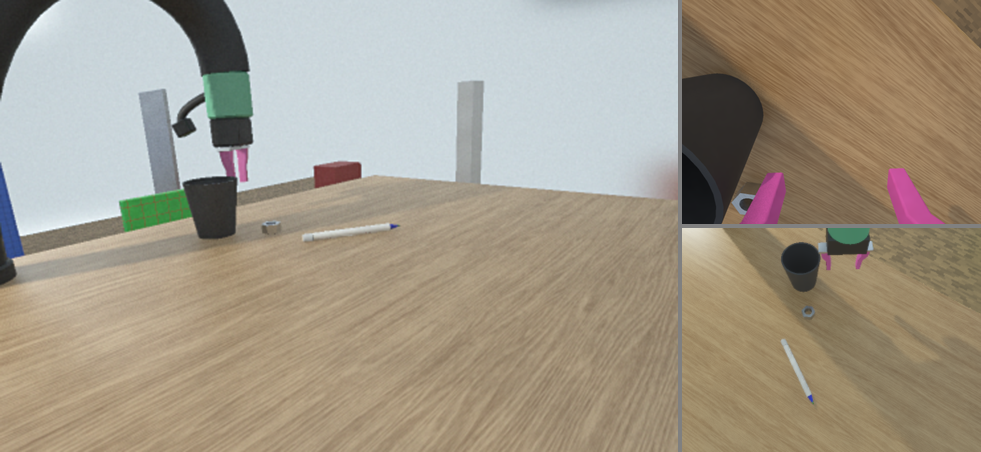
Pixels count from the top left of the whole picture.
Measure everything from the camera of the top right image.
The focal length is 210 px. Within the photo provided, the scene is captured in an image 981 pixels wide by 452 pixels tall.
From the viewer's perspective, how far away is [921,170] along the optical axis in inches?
7.08

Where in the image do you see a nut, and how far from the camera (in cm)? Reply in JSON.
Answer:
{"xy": [743, 193], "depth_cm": 18.1}

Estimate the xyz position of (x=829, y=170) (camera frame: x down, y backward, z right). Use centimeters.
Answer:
(5.1, -18.4, -0.1)

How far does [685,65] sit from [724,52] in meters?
0.031

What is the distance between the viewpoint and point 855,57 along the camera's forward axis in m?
0.143

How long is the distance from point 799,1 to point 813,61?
3.7 cm

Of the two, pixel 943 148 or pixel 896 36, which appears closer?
pixel 896 36

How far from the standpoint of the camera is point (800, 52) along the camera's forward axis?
0.143 meters

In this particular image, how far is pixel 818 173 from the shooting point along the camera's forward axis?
0.609 feet

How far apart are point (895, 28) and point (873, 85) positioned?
0.040m

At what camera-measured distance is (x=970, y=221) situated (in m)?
0.203

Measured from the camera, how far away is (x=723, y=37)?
0.142 metres

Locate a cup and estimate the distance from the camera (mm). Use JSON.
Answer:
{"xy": [704, 134], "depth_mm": 88}

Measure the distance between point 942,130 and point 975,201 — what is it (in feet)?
0.297

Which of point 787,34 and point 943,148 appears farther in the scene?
point 943,148

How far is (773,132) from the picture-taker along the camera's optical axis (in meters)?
0.171

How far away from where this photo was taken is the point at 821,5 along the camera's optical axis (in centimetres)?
13.1

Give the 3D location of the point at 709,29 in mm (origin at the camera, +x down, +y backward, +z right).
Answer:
(-54, -140, -79)
